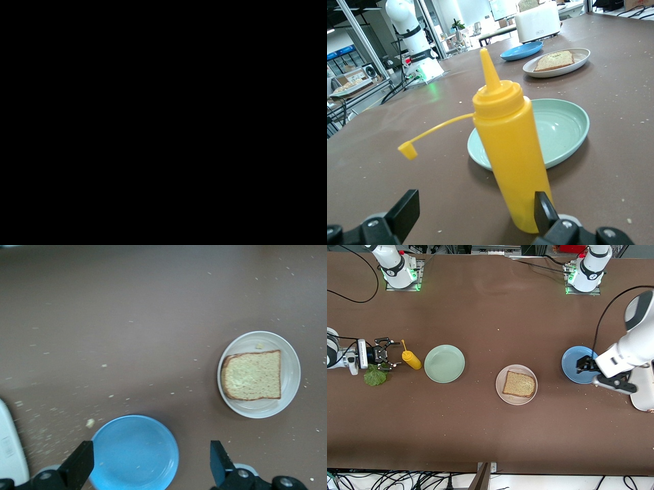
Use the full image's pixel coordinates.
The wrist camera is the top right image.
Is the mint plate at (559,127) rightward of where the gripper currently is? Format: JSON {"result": true}
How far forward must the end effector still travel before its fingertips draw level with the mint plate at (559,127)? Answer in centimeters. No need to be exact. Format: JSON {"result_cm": 17}
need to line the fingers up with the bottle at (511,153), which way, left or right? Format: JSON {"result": "right"}
